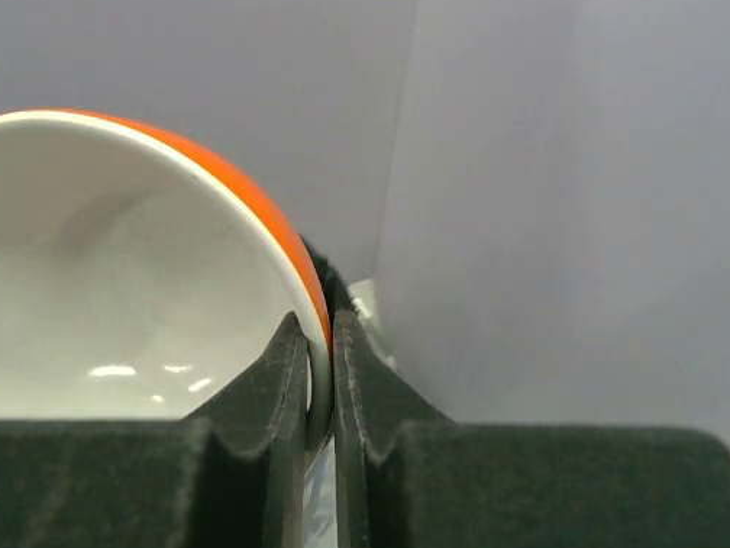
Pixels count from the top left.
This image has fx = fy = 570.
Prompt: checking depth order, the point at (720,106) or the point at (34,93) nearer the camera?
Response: The point at (720,106).

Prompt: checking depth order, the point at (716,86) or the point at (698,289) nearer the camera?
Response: The point at (716,86).

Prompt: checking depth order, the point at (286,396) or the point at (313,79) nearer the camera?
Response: The point at (286,396).

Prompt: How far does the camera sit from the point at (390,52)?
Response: 54.4 cm.

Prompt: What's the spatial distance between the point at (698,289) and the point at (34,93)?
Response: 47.9 cm.

